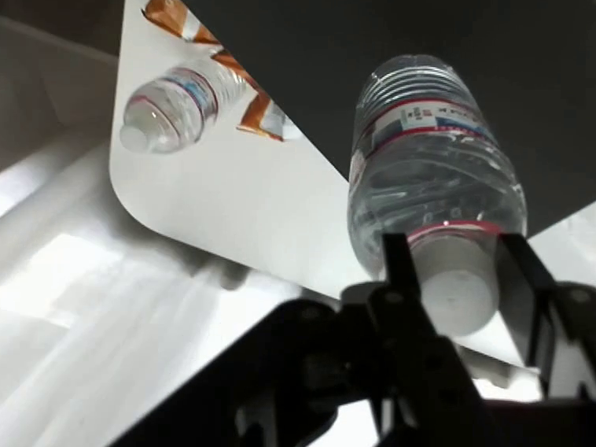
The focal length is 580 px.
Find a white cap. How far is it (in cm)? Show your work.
Location: (457, 273)
Edges: (448, 236), (469, 334)
Size in pixels = sqrt((469 - 448)^2 + (334 - 236)^2) = 100 px
Physical size ≈ 2.9 cm
Distance from the camera = focal length * physical size / size in pixels = 580 * 2.9 / 100 = 16.8 cm
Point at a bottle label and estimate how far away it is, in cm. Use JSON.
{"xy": [187, 79], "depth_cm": 50.8}
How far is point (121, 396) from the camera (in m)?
0.53
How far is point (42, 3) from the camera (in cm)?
150.4
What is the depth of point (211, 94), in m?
0.51
